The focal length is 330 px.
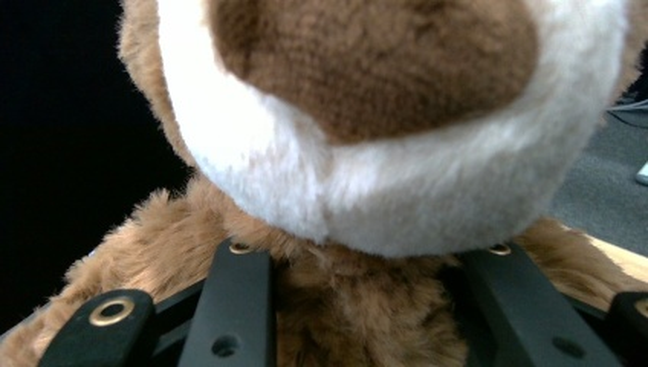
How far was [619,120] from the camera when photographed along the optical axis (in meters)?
1.55

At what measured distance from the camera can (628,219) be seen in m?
1.14

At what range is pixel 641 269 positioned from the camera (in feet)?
1.18

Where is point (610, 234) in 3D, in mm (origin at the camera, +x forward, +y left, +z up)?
(1109, -971, -169)

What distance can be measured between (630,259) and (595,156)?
133.0 centimetres

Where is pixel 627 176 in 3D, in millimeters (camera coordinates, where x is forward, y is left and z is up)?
(1283, -1188, 31)

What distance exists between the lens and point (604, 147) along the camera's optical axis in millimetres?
1430

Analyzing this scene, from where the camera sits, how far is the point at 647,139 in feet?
4.64

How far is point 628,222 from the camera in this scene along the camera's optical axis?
1130 millimetres

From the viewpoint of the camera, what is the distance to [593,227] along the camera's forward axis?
3.770 ft

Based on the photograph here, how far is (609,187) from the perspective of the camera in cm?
126.5

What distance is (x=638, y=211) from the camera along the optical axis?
115.3 cm

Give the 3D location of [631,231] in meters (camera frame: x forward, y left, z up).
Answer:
(1.100, -1.033, -0.158)
